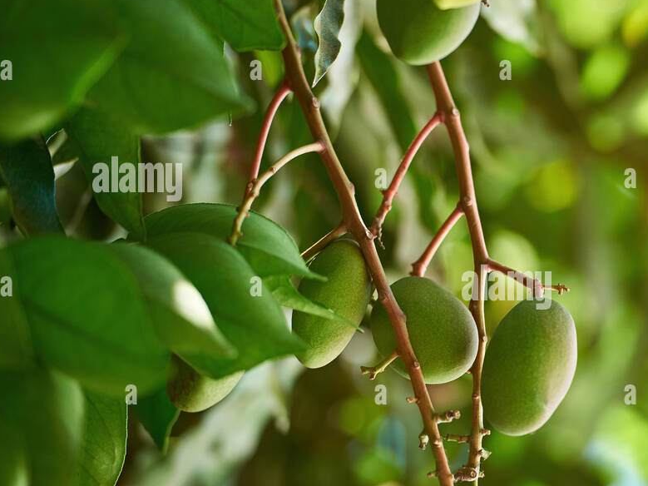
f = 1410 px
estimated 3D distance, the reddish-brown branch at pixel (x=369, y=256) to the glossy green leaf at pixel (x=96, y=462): 20.4cm
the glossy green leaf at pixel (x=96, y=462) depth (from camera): 70.1cm
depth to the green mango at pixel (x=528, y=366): 83.3cm
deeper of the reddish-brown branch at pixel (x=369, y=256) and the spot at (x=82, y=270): the reddish-brown branch at pixel (x=369, y=256)
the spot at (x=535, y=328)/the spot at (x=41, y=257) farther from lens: the spot at (x=535, y=328)
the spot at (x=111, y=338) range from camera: 58.8cm
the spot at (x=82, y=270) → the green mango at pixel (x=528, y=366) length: 31.0cm
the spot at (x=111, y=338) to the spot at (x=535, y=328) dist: 31.2cm
